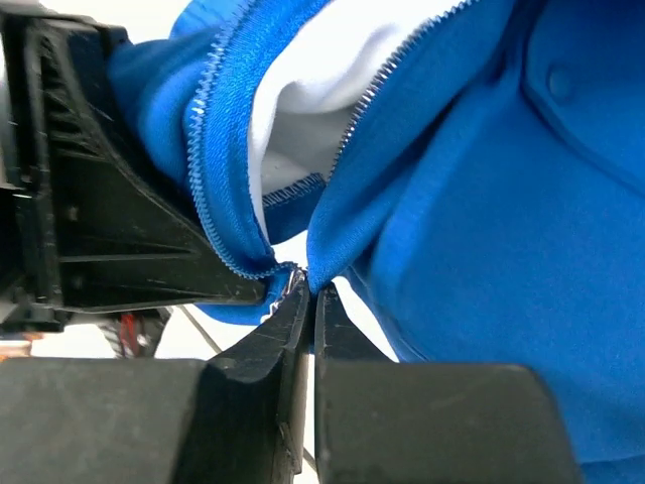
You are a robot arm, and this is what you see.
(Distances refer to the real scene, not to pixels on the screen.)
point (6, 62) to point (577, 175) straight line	22 cm.
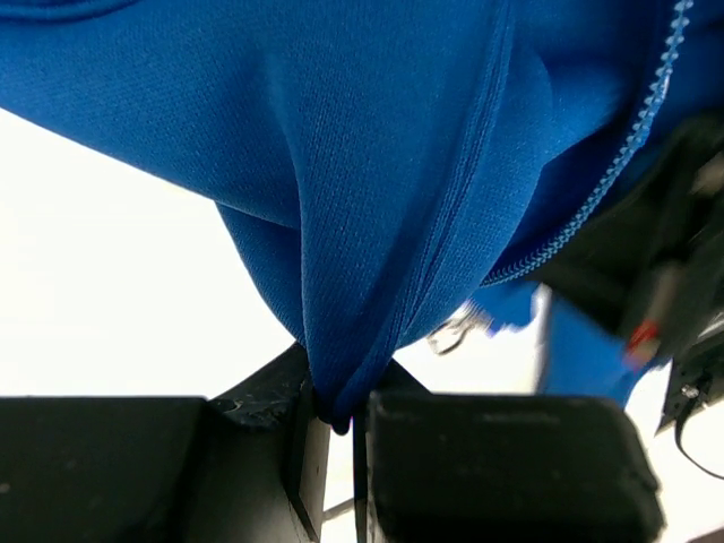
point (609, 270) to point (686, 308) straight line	3 cm.
